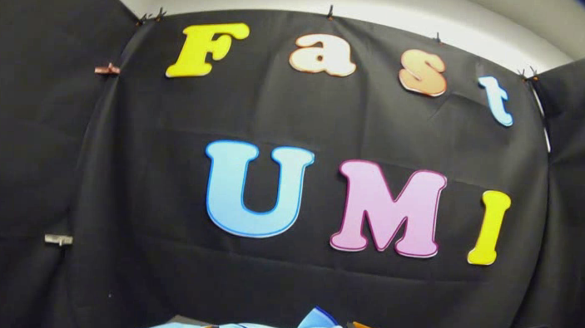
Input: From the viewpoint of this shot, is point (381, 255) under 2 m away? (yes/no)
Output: yes
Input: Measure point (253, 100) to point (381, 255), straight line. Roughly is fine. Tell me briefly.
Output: Roughly 0.76 m in a straight line.
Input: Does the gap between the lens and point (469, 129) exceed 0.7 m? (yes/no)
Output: yes
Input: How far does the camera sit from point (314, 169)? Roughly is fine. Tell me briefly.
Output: Maybe 0.89 m.
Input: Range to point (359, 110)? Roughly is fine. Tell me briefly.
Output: Estimated at 0.95 m.
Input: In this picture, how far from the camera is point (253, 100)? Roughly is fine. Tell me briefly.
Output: The depth is 0.96 m.
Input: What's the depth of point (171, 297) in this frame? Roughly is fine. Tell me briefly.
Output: Approximately 0.80 m.
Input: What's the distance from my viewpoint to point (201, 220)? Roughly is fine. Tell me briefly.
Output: Approximately 0.86 m.
